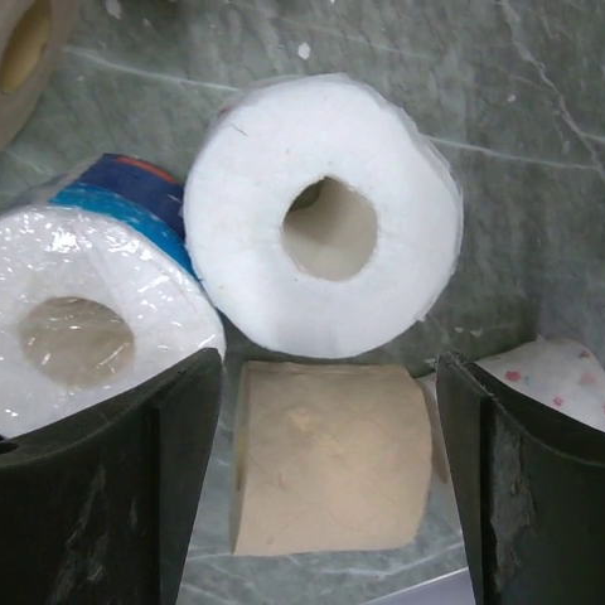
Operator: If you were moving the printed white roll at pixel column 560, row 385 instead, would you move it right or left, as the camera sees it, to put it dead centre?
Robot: left
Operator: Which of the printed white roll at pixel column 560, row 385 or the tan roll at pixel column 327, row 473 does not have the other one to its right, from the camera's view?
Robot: the printed white roll
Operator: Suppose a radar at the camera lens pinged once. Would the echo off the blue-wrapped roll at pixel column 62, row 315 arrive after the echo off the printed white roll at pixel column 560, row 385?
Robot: no
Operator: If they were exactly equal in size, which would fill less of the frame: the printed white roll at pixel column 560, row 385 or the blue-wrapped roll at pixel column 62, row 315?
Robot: the printed white roll
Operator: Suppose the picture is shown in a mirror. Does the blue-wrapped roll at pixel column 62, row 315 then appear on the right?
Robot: yes
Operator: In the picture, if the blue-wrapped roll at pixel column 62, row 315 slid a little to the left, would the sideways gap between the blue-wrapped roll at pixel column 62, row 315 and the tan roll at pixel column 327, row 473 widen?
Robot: yes
